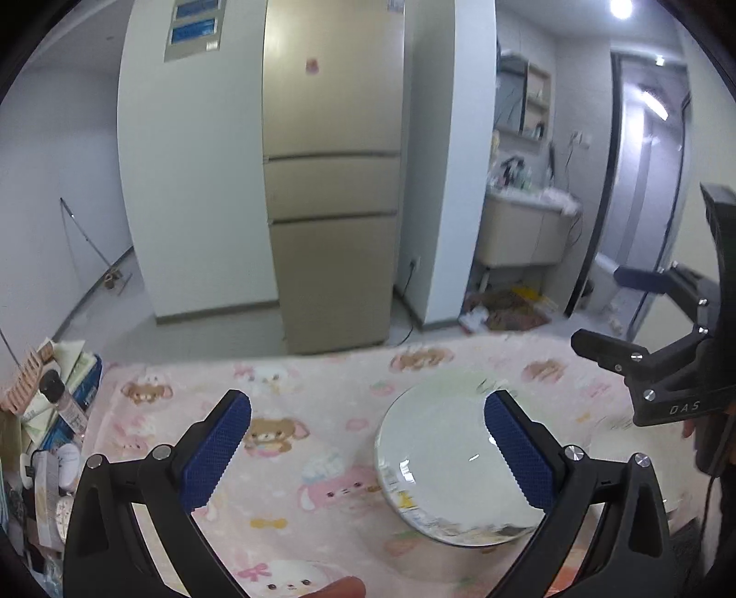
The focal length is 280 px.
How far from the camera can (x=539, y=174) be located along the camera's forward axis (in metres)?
1.664

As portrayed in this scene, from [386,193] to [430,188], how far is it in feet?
1.244

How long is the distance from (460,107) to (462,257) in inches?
30.72

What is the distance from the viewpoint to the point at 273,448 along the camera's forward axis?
270 mm

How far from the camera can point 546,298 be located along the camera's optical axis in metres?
2.009

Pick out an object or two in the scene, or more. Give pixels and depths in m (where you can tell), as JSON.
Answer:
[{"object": "patterned outer band", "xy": [406, 502]}, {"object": "pink cartoon cloth", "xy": [285, 414], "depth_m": 0.311}, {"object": "beige fridge", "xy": [331, 184], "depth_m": 0.982}]

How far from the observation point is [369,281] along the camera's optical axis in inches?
49.80

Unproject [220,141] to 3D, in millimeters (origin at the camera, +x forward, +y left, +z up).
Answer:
(1143, 777, 888)

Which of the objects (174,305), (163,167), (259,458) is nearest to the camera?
(259,458)

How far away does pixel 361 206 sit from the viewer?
1061mm

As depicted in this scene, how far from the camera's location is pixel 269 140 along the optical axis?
82.6 centimetres

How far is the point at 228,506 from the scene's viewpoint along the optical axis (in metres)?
0.204

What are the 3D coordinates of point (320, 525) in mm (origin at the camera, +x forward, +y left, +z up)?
(204, 43, -200)

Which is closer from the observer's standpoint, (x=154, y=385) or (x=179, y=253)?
(x=154, y=385)

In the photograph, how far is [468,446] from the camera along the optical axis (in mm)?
276

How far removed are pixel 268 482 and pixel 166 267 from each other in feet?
5.617

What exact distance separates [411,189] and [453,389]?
56.12 inches

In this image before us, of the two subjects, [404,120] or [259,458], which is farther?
[404,120]
